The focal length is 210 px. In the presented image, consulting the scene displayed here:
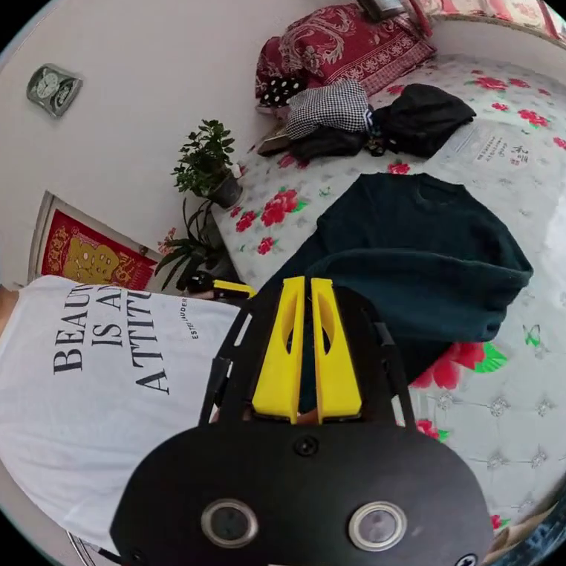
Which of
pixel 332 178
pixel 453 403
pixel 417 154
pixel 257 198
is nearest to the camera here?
pixel 453 403

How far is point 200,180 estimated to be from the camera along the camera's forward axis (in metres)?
1.039

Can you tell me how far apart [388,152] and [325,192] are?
0.331 metres

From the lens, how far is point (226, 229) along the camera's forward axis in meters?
1.240

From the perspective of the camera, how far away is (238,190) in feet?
4.158

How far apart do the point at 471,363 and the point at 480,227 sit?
0.359 meters

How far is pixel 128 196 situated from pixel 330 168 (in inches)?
60.51

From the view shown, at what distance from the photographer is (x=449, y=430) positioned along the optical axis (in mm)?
288

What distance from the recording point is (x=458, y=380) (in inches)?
12.74

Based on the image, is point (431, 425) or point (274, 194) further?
point (274, 194)

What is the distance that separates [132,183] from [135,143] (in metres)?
0.314

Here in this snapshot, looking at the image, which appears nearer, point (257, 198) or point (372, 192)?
point (372, 192)

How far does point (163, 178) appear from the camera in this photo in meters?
1.392

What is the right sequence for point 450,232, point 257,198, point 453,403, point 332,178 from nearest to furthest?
point 453,403 → point 450,232 → point 332,178 → point 257,198

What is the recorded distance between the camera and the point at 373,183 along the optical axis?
66.7cm

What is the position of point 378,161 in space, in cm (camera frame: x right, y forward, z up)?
(38.9, 72.6, 50.8)

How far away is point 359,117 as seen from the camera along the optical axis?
687mm

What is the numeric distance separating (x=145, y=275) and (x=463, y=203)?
267.8 centimetres

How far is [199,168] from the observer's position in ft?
3.560

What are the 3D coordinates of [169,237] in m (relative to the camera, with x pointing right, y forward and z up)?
(-1.013, 1.692, 0.404)

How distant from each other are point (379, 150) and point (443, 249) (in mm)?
561

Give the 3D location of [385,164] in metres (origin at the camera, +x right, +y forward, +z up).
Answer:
(0.407, 0.697, 0.480)
